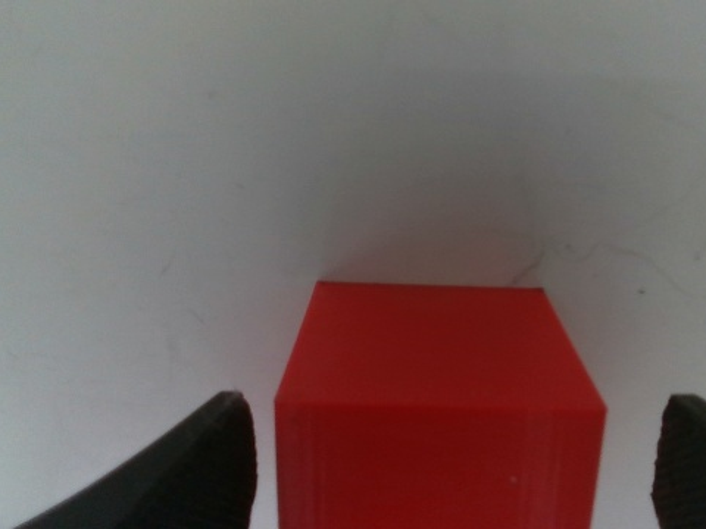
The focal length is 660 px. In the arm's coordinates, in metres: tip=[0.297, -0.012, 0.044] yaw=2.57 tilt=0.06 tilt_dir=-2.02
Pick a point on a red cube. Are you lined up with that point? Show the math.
Red cube: at (440, 406)
Where the gripper would land: (459, 440)
Error right in the picture ≈ -0.004 m
Error up in the picture ≈ 0.015 m
Picture right, in the arm's axes = (cos(yaw), sin(yaw)) = (cos(2.57), sin(2.57)) = (-0.841, 0.541)
Picture up, in the arm's axes = (-sin(yaw), cos(yaw)) = (-0.541, -0.841)
Move = error right × picture right + error up × picture up = -0.004 × (-0.841, 0.541) + 0.015 × (-0.541, -0.841) = (-0.005, -0.015) m
Goal = tip + move = (0.297, -0.012) + (-0.005, -0.015) = (0.292, -0.027) m
Length of the move = √((-0.005)² + (-0.015)²) = 0.016 m
Lined up (within 0.02 m)? 0.016 < 0.02, so yes
